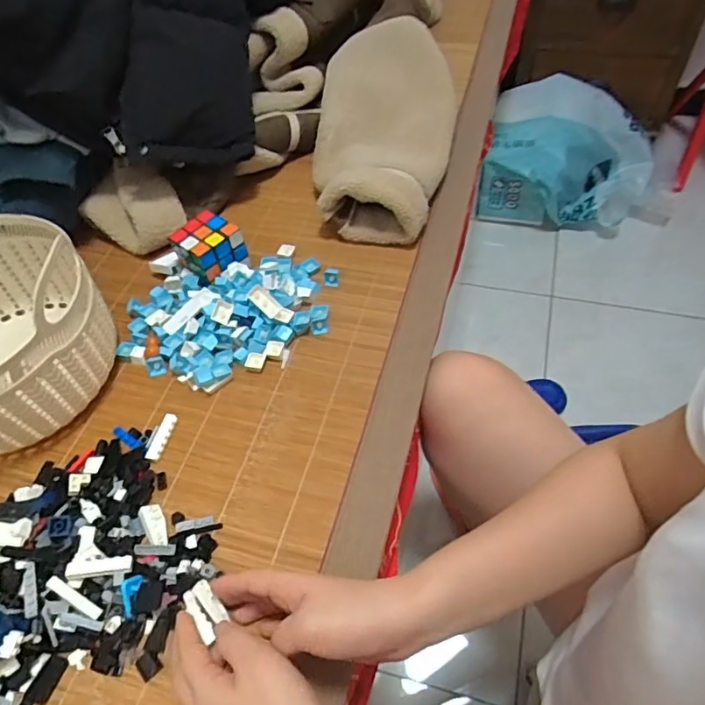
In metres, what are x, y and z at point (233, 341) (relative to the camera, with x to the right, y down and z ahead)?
(-0.128, -0.011, 0.580)

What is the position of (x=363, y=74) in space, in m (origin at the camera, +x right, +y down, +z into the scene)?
(0.016, -0.388, 0.750)

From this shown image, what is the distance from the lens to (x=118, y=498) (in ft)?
1.553

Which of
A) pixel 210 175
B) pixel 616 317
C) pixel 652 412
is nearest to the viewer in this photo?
pixel 210 175

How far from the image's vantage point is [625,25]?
4.049 ft

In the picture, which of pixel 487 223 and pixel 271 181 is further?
pixel 487 223

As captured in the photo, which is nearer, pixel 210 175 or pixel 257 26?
pixel 210 175

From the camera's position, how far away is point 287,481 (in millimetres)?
483

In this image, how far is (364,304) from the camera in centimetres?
59.8

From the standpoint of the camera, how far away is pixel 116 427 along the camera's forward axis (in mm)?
529

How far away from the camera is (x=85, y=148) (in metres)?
0.633

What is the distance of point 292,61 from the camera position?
77.5 cm

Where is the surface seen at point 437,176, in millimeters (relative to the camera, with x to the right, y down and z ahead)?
(111, -229, 697)

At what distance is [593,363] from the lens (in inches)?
43.32

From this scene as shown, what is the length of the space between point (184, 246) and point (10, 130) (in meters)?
0.222

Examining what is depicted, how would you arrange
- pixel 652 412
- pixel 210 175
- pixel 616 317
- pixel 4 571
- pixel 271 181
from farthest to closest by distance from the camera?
pixel 616 317 → pixel 652 412 → pixel 271 181 → pixel 210 175 → pixel 4 571

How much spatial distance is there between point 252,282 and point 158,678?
38.0 cm

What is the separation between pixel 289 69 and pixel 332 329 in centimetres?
43.2

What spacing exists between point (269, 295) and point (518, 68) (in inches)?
43.23

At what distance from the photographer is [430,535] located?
1129 mm

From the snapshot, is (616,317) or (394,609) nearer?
(394,609)

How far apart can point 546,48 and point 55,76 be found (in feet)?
3.741

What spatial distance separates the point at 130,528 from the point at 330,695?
0.708ft
